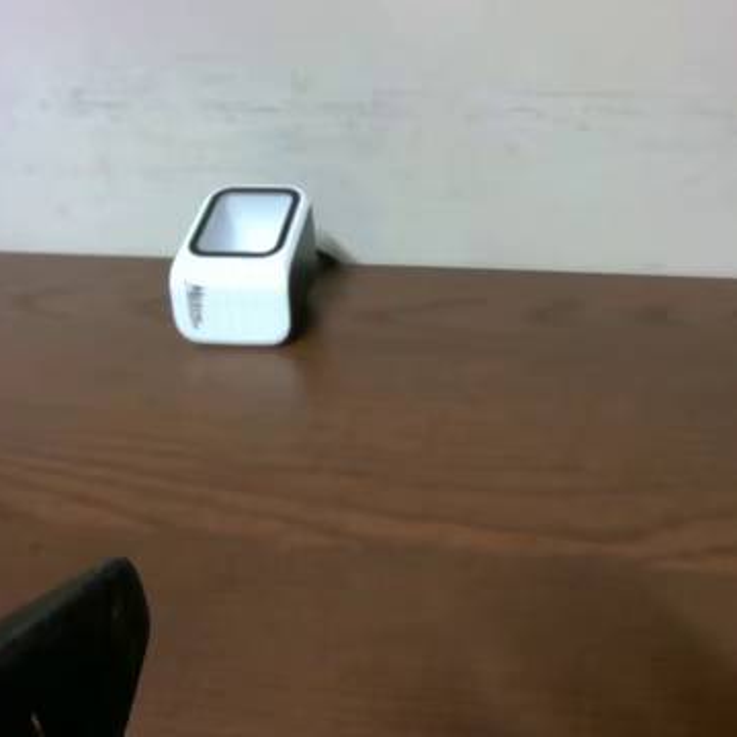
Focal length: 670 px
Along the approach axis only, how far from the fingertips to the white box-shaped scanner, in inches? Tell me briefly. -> Around 15.2 inches to go.
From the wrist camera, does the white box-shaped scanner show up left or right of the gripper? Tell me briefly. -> Left.
